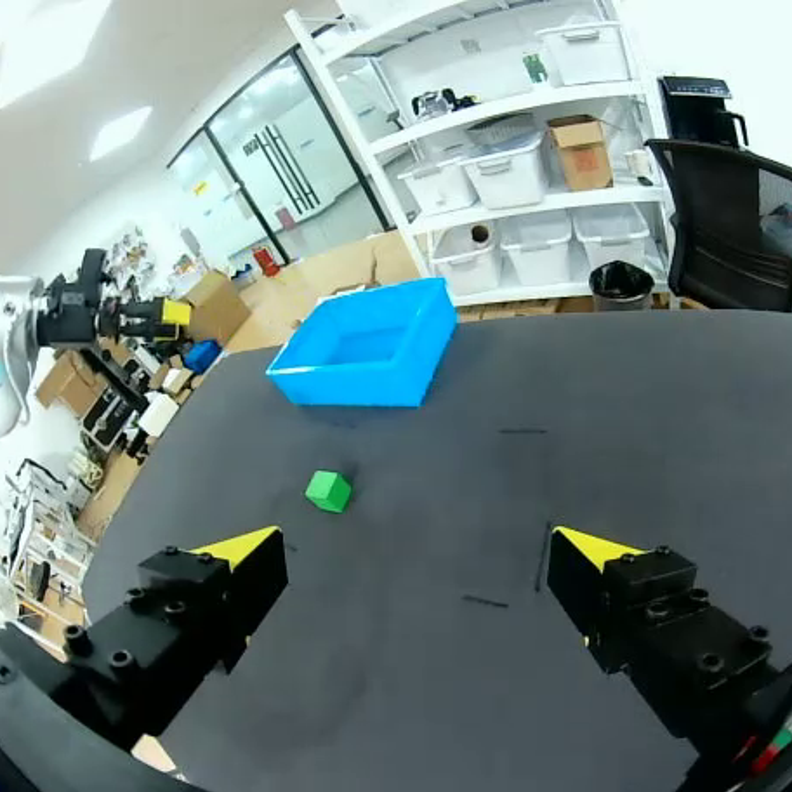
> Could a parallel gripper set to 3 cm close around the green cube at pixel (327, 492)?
no
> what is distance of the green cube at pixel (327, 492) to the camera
approximately 0.339 m
